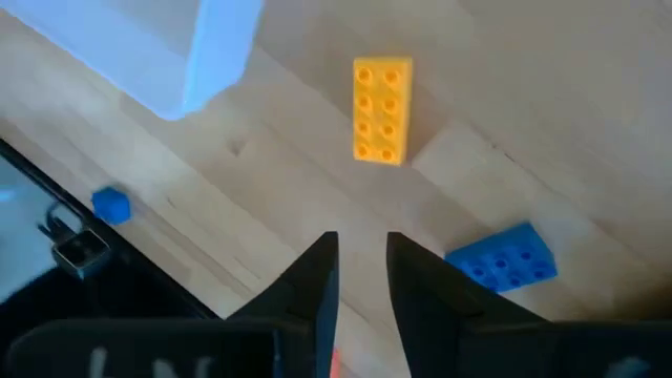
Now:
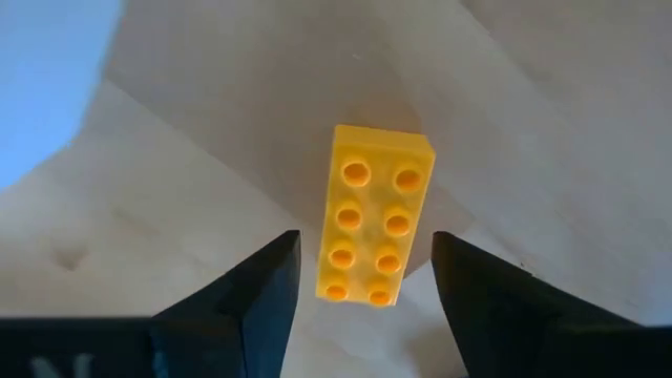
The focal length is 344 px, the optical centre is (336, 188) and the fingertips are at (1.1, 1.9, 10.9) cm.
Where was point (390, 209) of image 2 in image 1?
[385, 96]
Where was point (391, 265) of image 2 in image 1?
[390, 132]
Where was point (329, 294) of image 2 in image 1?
[357, 151]
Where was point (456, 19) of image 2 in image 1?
out of view
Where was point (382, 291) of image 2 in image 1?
[388, 150]
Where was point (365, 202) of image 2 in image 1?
[371, 92]
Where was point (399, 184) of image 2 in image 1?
[387, 80]
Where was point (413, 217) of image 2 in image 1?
[398, 101]
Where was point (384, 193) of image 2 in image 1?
[380, 86]
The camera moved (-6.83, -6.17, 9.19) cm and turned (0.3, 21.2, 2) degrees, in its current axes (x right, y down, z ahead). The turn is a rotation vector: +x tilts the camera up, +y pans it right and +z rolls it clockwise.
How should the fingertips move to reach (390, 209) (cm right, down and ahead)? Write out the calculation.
Same point in image 1: (385, 96)
Lens distortion: small
With the camera's turn undone = (385, 96) rotated by (-0.3, -21.2, -2) degrees = (253, 97)
Parallax in x = 253 − 390 = -137 px
Pixels from centre = 253 − 336 = -83 px
Depth = (focal length × move right − pixels from centre × move ahead) ÷ parallax = (344 × (-6.83) − (-83) × 9.19) ÷ (-137) = (-2349.52 − (-762.77)) ÷ (-137) = -1586.75 ÷ (-137) = 11.6 cm
Right of the camera = (x − centre x) × depth ÷ focal length = (390 − 336) × 11.6 ÷ 344 = 1.8 cm
Down from the camera = (y − centre y) × depth ÷ focal length = (209 − 188) × 11.6 ÷ 344 = 0.7 cm
From the fingertips = (right, down, depth) − fingertips = (1.8, 0.7, 11.6) − (1.1, 1.9, 10.9) = (0.7, -1.2, 0.7) cm
Is that point where the fingertips would close? maybe
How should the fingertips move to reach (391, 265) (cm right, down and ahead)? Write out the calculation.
Same point in image 1: (390, 132)
Lens distortion: small
With the camera's turn undone = (390, 132) rotated by (-0.3, -21.2, -2) degrees = (259, 134)
Parallax in x = 259 − 391 = -132 px
Pixels from centre = 259 − 336 = -77 px
Depth = (focal length × move right − pixels from centre × move ahead) ÷ parallax = (344 × (-6.83) − (-77) × 9.19) ÷ (-132) = (-2349.52 − (-707.63)) ÷ (-132) = -1641.89 ÷ (-132) = 12.4 cm
Right of the camera = (x − centre x) × depth ÷ focal length = (391 − 336) × 12.4 ÷ 344 = 2.0 cm
Down from the camera = (y − centre y) × depth ÷ focal length = (265 − 188) × 12.4 ÷ 344 = 2.8 cm
From the fingertips = (right, down, depth) − fingertips = (2.0, 2.8, 12.4) − (1.1, 1.9, 10.9) = (0.9, 0.9, 1.5) cm
Is that point where the fingertips would close? maybe
